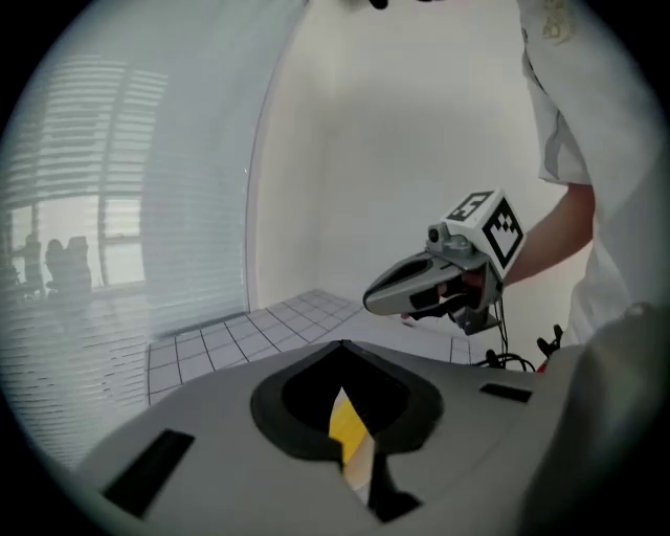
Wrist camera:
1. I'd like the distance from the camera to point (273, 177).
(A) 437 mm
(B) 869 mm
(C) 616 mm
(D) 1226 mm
(A) 437 mm
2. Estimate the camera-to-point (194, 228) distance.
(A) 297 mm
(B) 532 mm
(A) 297 mm
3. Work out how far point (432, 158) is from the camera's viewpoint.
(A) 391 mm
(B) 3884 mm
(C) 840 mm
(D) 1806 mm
(A) 391 mm
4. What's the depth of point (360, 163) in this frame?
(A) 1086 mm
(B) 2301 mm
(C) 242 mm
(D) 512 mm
(D) 512 mm
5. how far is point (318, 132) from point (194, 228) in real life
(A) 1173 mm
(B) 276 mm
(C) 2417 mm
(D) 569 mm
(D) 569 mm
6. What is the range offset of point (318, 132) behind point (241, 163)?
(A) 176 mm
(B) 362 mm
(A) 176 mm
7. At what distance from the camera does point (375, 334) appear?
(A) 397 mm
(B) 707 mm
(A) 397 mm
